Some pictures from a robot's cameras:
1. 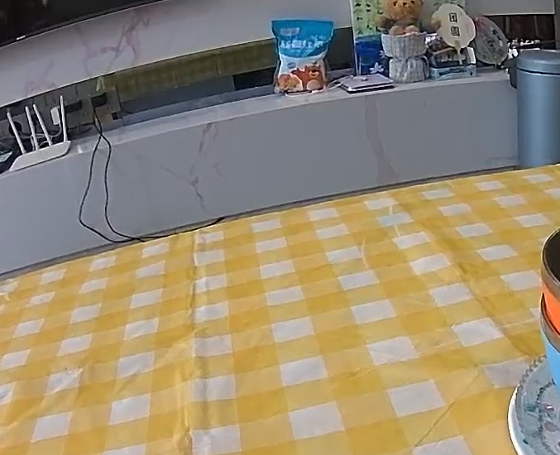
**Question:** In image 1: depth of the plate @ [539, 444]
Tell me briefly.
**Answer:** From the lens, the plate @ [539, 444] is about 28.6 centimeters away.

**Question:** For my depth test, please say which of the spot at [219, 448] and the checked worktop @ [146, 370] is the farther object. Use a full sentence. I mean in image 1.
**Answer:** Ranking the spot at [219, 448] and the checked worktop @ [146, 370] by depth, the farther comes out as the checked worktop @ [146, 370].

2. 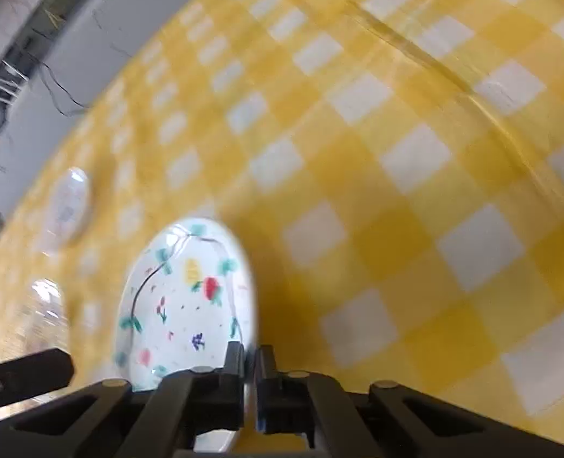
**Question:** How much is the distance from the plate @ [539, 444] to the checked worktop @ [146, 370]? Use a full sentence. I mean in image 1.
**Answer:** The straight-line distance between the plate @ [539, 444] and the checked worktop @ [146, 370] is 28.7 centimeters.

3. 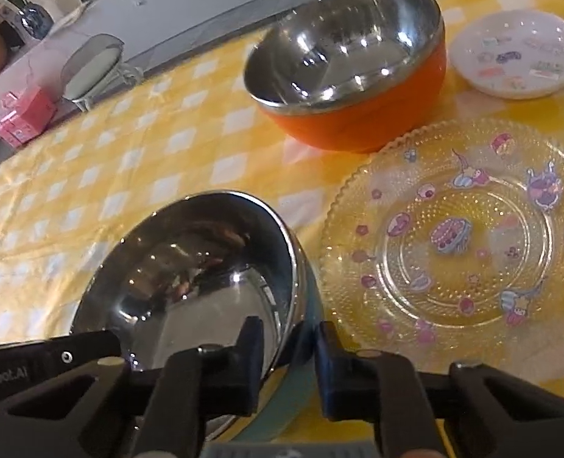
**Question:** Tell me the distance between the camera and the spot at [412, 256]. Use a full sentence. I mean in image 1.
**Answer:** Seen from the camera, the spot at [412, 256] lies at a depth of 54.1 centimeters.

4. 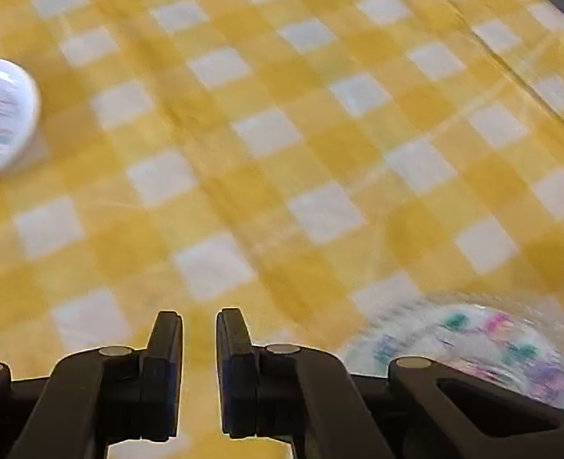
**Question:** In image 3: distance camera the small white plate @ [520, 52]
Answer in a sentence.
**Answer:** The distance from the camera to the small white plate @ [520, 52] comes out to 27.2 centimeters.

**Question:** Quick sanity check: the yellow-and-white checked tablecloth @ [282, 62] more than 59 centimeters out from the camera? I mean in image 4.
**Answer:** nope

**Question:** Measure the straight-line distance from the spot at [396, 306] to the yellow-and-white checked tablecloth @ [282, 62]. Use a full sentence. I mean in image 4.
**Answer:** From the spot at [396, 306] to the yellow-and-white checked tablecloth @ [282, 62] it is 16.4 centimeters.

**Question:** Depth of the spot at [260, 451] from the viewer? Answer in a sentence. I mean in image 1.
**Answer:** The distance from the camera to the spot at [260, 451] comes out to 34.4 centimeters.

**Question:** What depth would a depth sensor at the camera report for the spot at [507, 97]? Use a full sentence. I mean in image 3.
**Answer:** The spot at [507, 97] appears at a camera distance of 25.4 centimeters.

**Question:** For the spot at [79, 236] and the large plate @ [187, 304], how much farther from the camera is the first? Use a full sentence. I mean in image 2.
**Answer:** The range offset of the spot at [79, 236] beyond the large plate @ [187, 304] is 17.4 centimeters.

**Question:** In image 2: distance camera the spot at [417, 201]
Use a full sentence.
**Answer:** The range from the camera to the spot at [417, 201] is 17.8 centimeters.

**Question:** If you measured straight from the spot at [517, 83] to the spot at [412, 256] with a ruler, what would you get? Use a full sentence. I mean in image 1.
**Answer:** Measured in 3D, the distance from the spot at [517, 83] to the spot at [412, 256] is 141.5 centimeters.

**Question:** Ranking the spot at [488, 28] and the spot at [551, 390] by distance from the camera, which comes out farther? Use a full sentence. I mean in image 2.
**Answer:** Between the spot at [488, 28] and the spot at [551, 390], the greater distance from the camera belongs to the spot at [488, 28].

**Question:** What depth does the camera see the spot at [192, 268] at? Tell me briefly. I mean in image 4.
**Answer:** The depth of the spot at [192, 268] is 28.0 centimeters.

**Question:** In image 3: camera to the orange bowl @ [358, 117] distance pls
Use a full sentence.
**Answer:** The distance from the camera to the orange bowl @ [358, 117] is 23.6 centimeters.

